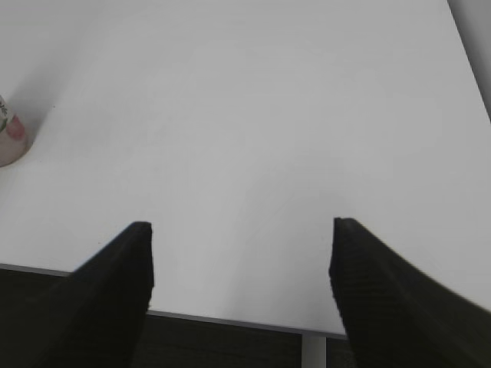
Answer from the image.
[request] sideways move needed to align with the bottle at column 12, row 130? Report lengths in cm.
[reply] 22.9 cm left
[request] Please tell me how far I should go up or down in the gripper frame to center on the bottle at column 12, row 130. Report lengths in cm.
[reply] 5.0 cm down
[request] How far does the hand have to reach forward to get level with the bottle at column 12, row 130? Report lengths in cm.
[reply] about 27.4 cm
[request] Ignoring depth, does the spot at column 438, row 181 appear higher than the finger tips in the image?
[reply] yes
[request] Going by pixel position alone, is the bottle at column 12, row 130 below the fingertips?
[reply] no
